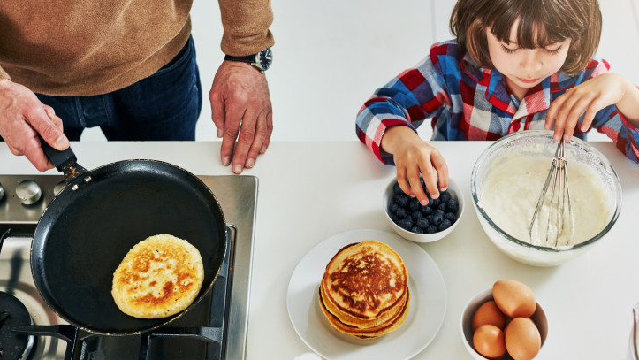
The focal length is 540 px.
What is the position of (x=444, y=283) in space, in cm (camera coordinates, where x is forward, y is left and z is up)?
(101, -23, -19)

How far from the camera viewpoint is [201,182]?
3.46 ft

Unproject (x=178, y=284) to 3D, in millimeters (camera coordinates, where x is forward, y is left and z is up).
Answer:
(981, 255, -189)

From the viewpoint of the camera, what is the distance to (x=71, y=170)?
1.05 m

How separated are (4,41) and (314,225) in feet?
2.65

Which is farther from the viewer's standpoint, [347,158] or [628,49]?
[628,49]

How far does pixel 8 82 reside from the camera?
113 cm

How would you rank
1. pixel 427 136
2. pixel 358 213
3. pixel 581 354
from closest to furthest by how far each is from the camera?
pixel 581 354 < pixel 358 213 < pixel 427 136

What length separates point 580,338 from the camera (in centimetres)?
96

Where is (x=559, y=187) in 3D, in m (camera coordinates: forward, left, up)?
(1.08, -0.48, -0.01)

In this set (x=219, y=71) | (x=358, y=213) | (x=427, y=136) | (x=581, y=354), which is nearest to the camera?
(x=581, y=354)

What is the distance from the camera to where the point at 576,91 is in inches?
43.1

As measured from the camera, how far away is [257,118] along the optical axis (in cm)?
133

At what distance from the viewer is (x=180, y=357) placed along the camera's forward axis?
3.23 ft

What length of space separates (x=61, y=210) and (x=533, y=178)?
3.12 feet

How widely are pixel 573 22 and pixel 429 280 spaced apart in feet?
2.03

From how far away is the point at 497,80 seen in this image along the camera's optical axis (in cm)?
132

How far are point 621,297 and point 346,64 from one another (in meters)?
1.87

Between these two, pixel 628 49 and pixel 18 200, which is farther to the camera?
pixel 628 49

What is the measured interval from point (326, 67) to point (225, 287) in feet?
5.93

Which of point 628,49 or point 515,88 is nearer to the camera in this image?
point 515,88

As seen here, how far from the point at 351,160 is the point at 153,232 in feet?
1.52

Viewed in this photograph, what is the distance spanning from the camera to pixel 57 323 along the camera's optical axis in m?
1.05
